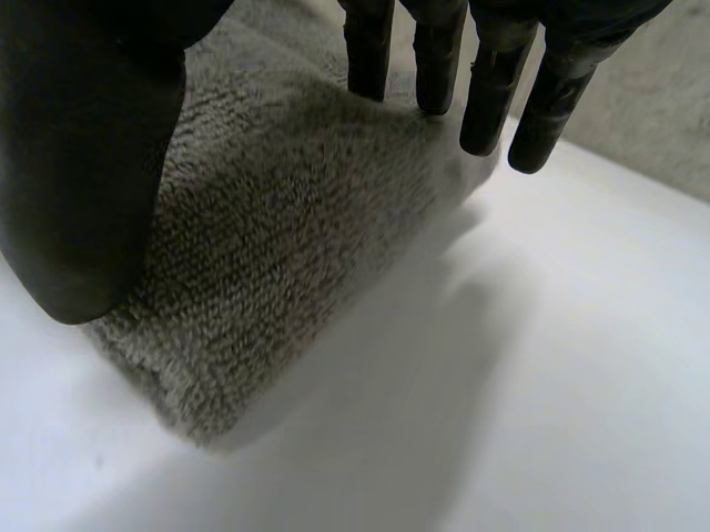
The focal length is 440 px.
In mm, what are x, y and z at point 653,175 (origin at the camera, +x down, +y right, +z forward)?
(-104, 362, 518)

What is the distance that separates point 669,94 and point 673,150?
0.062m

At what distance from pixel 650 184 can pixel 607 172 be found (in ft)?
0.164

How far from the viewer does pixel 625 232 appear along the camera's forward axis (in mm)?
424

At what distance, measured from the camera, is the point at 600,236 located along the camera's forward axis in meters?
0.414

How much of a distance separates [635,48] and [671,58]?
39mm

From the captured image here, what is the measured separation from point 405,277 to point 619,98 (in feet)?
1.276

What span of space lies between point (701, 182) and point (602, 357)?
323 millimetres

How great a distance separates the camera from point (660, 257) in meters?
0.402

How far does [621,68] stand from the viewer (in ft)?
1.663

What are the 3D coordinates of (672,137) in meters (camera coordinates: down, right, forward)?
(-0.143, 0.369, 0.497)

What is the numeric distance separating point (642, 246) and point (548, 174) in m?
0.123

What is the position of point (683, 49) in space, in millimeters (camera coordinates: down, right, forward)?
(-231, 360, 469)

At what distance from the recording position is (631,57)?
1.634 feet

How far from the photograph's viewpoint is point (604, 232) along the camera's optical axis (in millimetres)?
419

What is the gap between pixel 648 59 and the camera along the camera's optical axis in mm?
489

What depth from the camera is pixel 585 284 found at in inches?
14.32

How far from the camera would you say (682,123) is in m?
0.487
